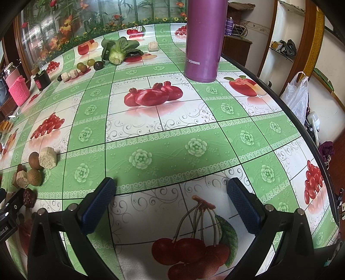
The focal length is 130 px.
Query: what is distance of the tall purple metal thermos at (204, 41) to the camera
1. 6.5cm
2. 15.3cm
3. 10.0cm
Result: 2.
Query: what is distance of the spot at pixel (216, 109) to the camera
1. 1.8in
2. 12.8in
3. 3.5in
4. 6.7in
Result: 4.
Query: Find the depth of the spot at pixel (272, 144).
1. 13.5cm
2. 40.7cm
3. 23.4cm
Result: 1.
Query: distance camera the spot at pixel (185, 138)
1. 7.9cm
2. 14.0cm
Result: 2.
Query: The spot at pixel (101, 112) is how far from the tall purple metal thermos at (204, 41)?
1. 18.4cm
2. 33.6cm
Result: 1.
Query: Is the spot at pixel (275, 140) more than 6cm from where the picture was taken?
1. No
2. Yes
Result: 2.
